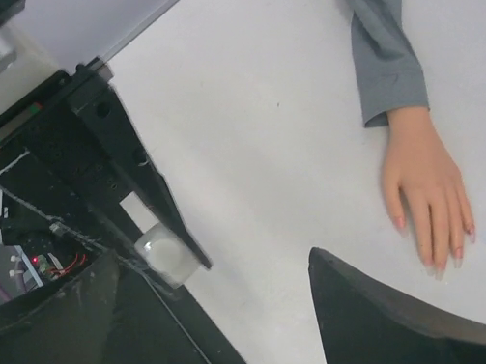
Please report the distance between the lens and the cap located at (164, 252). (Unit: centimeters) 20.7 cm.
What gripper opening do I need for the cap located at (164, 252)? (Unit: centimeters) 2.2 cm.
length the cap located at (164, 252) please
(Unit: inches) 1.4 in.
